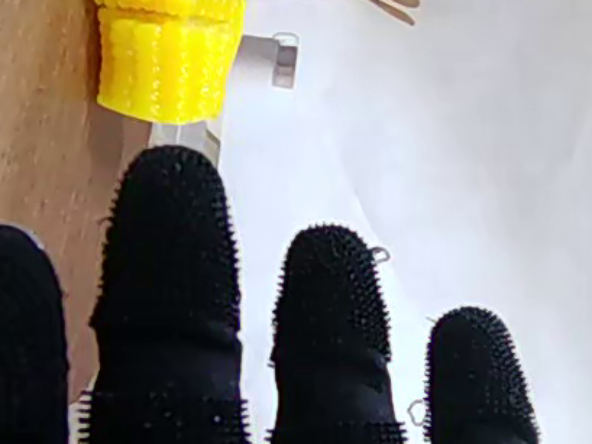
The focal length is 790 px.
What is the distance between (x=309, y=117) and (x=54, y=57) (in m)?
0.47

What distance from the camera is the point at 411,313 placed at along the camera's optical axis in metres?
0.64

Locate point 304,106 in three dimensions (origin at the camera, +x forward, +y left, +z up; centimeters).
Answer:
(71.9, -0.9, 10.1)

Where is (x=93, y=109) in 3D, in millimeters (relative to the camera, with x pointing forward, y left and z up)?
(297, 72, 40)

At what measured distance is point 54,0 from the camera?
250mm

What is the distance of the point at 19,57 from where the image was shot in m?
0.23

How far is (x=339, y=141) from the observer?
0.70 m

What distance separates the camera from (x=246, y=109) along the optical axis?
2.374ft

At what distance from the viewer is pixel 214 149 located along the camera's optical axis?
71.0 cm

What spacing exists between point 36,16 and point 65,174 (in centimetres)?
5.5

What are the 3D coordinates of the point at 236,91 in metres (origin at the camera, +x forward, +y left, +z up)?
(0.730, 0.051, 0.115)

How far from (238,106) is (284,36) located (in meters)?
0.08

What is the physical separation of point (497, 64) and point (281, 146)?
0.21 meters

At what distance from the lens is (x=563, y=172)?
671 millimetres

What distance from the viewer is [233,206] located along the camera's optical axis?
2.270 feet

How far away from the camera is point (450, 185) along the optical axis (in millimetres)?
678
